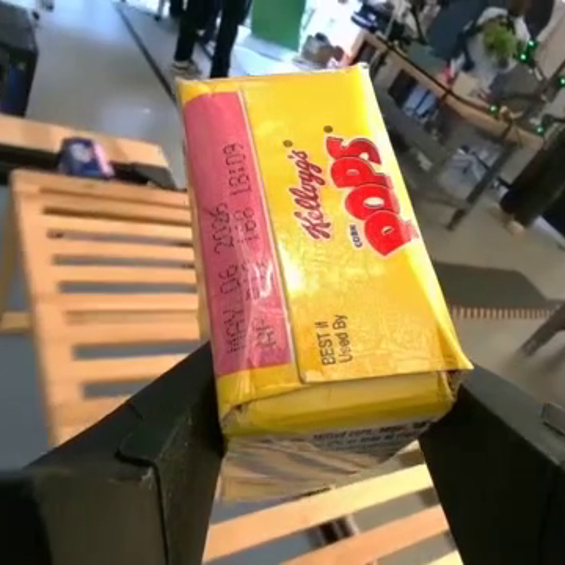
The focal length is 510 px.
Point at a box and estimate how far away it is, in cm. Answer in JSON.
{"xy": [309, 250], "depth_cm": 8.5}
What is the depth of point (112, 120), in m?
2.357
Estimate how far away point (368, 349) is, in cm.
7.8
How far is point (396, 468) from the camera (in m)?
0.336
